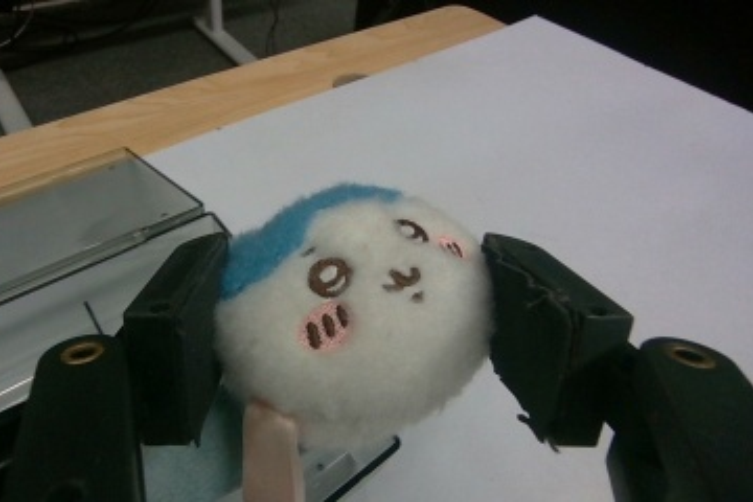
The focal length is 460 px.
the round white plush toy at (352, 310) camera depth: 7.2cm.
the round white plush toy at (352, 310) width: 4.8cm.
